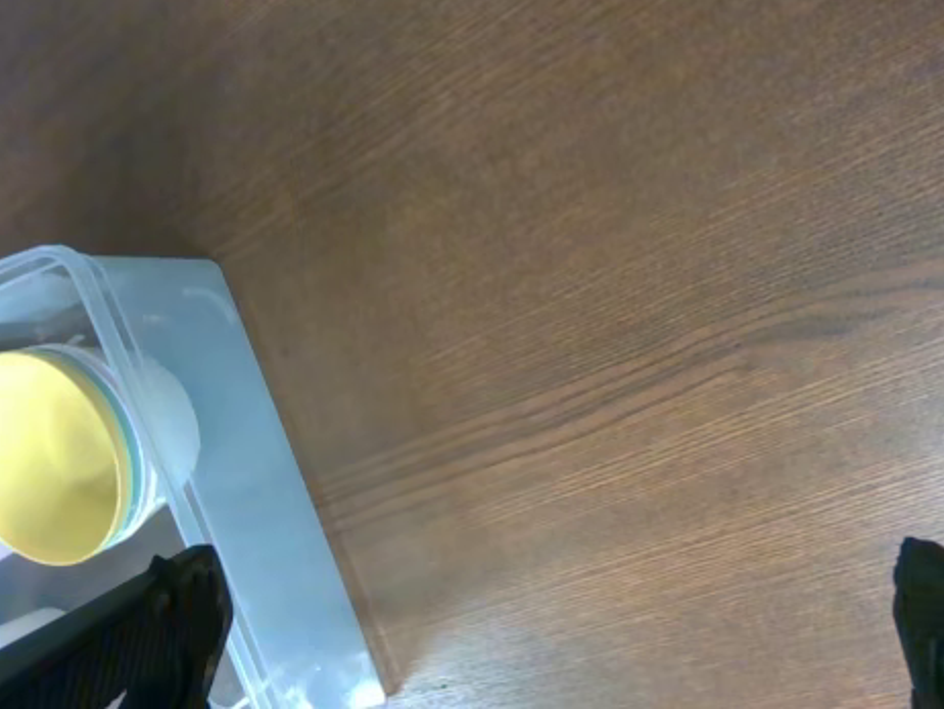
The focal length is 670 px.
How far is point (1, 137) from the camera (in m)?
0.42
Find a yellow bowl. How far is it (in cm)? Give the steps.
Location: (35, 440)
Endpoints: (4, 353), (78, 560)
Apparent span = sqrt((78 - 4)^2 + (560 - 353)^2) = 220 px
Physical span ≈ 11.8 cm
Distance = focal length * physical span / apparent span = 670 * 11.8 / 220 = 35.9 cm
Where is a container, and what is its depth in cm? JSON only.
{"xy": [131, 313], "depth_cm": 30.8}
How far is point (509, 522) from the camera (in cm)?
36.1
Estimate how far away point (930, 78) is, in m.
0.27
